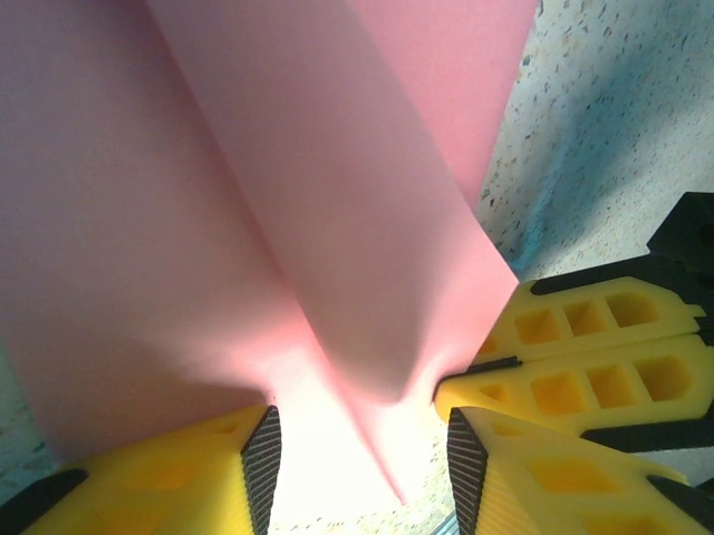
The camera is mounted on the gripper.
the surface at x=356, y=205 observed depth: 8 cm
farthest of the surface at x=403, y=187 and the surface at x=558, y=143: the surface at x=558, y=143
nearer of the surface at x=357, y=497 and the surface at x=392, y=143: the surface at x=392, y=143
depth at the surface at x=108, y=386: 6 cm
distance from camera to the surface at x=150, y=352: 7 cm
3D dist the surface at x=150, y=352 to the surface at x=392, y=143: 5 cm
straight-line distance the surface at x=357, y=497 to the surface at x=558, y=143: 14 cm
